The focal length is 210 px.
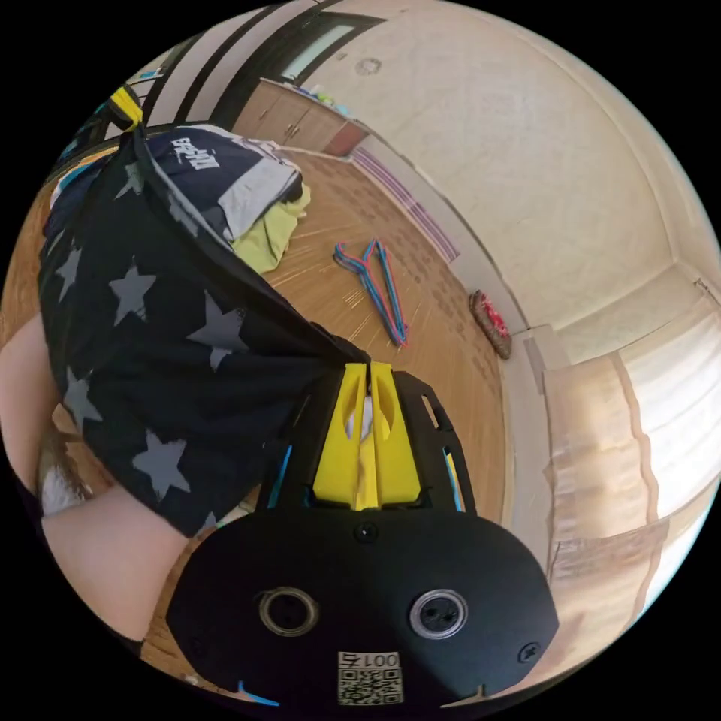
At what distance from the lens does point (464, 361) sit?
0.95m

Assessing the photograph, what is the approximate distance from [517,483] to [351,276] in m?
1.28

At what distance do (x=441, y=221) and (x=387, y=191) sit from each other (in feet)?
1.63

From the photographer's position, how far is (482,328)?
1465mm

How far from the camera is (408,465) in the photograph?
0.07 m

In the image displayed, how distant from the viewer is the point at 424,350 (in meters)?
0.71

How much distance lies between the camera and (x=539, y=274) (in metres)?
1.31

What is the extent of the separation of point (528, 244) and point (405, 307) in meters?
1.49

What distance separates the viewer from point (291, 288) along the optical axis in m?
0.42

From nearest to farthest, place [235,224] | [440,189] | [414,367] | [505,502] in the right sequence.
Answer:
1. [235,224]
2. [414,367]
3. [505,502]
4. [440,189]

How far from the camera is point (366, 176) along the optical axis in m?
1.29

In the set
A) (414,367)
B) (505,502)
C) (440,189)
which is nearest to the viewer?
(414,367)

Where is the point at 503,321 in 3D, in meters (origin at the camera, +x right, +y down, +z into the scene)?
(1.309, -0.418, 1.680)

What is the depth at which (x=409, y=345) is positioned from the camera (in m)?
0.65

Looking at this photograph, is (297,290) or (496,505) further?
(496,505)

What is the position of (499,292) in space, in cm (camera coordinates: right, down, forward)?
(120.1, -65.1, 155.4)

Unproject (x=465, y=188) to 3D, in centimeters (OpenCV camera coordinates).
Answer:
(78.2, -135.8, 115.0)

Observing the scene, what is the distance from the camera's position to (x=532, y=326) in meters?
1.59

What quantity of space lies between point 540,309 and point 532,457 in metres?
1.35

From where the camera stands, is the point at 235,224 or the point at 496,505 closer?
the point at 235,224

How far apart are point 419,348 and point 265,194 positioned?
625mm

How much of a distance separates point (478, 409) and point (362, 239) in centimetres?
88.0

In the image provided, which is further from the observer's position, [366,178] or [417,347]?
[366,178]
